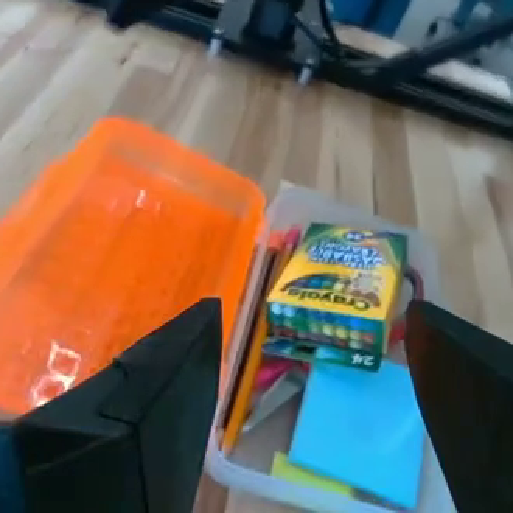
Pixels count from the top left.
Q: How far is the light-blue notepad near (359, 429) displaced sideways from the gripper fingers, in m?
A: right: 0.037 meters
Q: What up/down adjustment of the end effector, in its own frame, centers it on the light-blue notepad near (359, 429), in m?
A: down: 0.145 meters
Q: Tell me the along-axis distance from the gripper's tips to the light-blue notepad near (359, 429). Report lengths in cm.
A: 13.6 centimeters
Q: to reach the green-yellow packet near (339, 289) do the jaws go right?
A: yes
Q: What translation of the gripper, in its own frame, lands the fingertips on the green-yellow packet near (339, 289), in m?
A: right: 0.027 meters, then down: 0.079 meters, then forward: 0.183 meters
